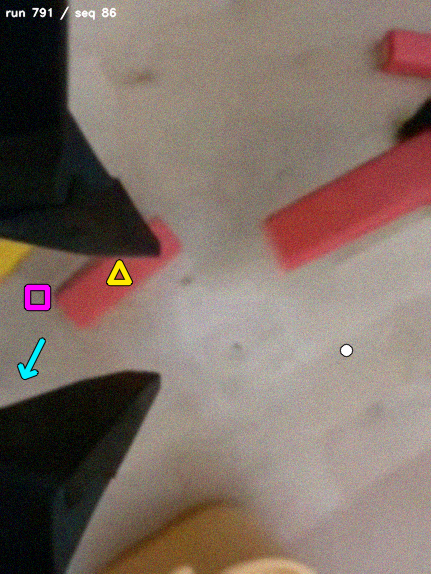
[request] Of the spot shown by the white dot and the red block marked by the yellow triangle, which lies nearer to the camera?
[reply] The red block marked by the yellow triangle
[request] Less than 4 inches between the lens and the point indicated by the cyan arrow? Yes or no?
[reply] No
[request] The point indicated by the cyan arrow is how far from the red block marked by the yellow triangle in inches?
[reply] Approx. 3.1 inches
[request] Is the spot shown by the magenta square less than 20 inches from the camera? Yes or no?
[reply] Yes
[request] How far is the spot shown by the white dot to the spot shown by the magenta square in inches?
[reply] Approx. 7.6 inches
